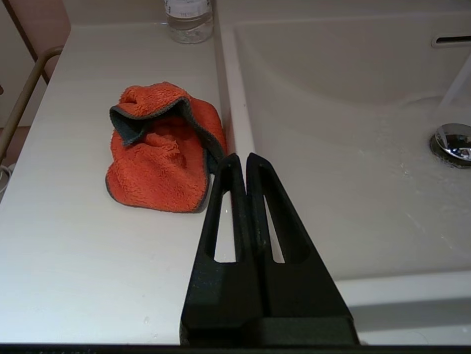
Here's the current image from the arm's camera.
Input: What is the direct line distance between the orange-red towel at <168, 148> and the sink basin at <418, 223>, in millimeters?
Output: Approximately 276 mm.
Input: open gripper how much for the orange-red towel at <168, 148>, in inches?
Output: Approximately 4.1 in.
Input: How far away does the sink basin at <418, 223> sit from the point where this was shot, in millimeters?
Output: Approximately 343 mm.
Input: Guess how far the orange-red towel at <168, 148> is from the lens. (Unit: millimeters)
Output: Approximately 281 mm.
